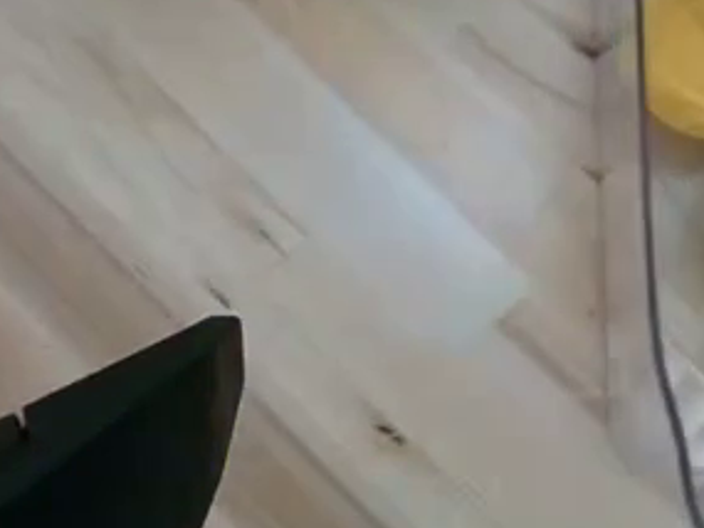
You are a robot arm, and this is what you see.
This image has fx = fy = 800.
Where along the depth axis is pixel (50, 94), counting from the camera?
Approximately 30.5 cm.

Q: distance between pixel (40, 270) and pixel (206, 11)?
Approximately 11.2 cm.

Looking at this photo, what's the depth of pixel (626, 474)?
Approximately 27.5 cm.

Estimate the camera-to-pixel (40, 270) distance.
Approximately 29.7 cm.

